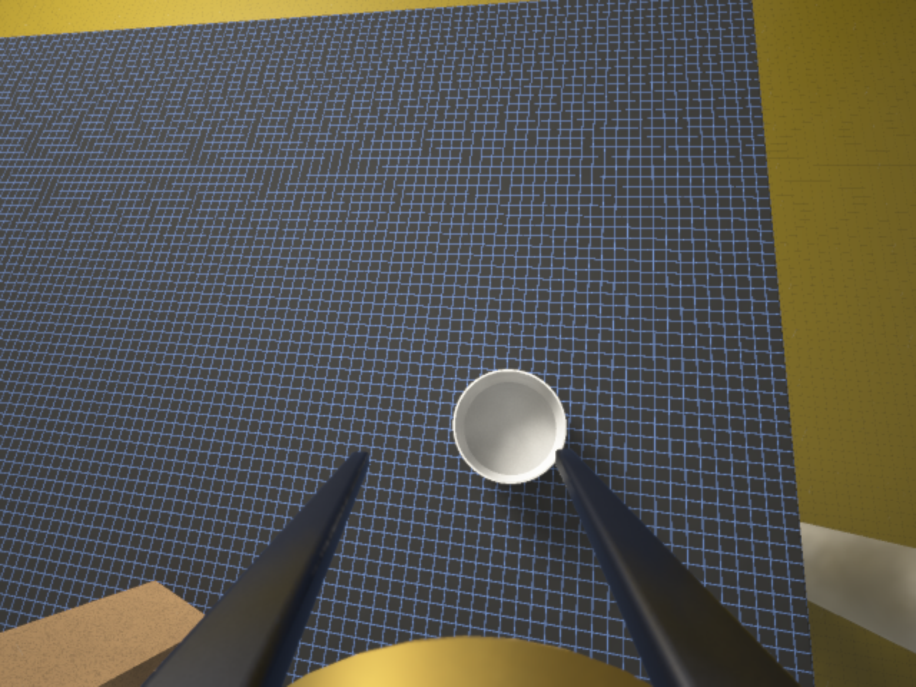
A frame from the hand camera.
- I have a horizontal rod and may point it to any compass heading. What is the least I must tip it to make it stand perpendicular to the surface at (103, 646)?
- 0°
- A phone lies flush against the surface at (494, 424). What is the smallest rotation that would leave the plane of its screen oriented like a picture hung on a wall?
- 90°
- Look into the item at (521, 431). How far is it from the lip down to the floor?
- 2.4 centimetres
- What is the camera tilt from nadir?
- 18°
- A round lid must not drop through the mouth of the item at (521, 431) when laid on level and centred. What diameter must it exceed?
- 6.1 centimetres
